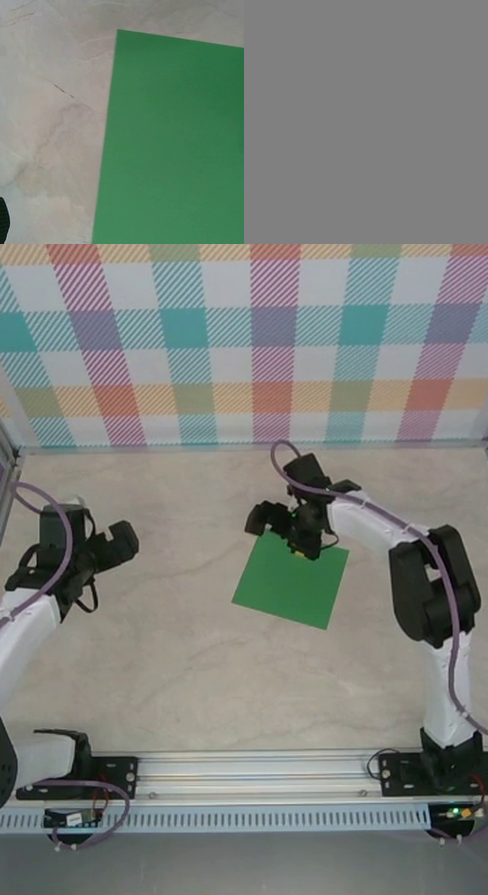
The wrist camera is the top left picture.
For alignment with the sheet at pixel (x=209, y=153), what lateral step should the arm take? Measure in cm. 4.1 centimeters to the right.
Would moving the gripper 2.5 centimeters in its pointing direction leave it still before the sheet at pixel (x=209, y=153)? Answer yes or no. Yes.
